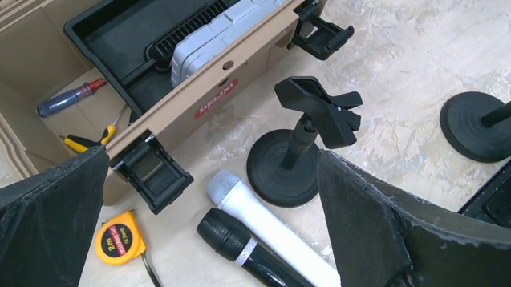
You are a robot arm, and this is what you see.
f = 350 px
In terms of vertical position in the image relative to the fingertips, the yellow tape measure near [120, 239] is further down.
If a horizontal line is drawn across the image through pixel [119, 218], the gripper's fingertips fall above it.
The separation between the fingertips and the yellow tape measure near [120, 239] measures 348 mm.
